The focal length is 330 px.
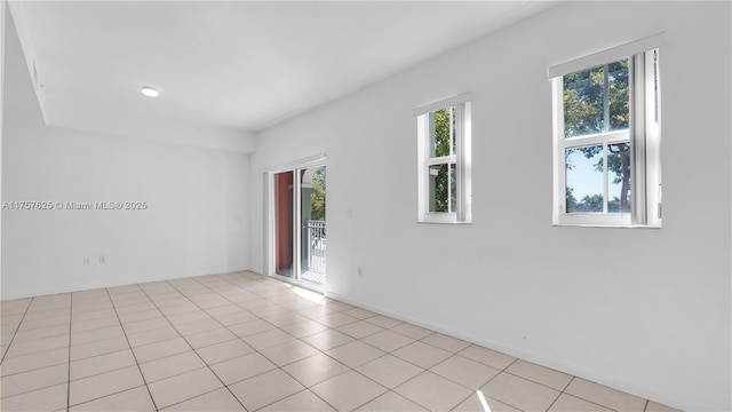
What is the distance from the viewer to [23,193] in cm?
454

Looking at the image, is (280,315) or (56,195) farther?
(56,195)

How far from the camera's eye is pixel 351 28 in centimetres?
279

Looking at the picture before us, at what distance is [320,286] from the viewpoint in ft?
16.5

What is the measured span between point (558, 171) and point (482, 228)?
2.44 ft

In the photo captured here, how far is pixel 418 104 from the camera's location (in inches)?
135

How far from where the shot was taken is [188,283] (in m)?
5.48

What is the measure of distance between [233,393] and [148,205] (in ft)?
15.0

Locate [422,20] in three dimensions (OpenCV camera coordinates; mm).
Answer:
(462, -1518, 2678)

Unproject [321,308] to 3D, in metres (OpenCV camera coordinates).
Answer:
(-0.54, 1.27, 4.06)

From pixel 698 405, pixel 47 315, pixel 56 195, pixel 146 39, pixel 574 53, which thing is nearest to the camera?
pixel 698 405

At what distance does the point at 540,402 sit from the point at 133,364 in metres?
2.95

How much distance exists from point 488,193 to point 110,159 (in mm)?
5698

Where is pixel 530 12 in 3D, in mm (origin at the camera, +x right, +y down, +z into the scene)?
(1270, -1500, 2537)

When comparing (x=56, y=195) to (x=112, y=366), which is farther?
(x=56, y=195)

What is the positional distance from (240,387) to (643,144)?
123 inches

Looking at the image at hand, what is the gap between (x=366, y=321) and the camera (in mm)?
3582

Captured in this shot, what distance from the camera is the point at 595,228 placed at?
2.27 metres

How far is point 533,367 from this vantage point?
248cm

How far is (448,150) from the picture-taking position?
3.30m

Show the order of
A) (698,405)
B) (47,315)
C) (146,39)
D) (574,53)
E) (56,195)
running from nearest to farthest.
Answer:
(698,405), (574,53), (146,39), (47,315), (56,195)

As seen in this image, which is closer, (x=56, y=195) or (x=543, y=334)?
(x=543, y=334)

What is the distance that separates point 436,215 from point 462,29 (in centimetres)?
172
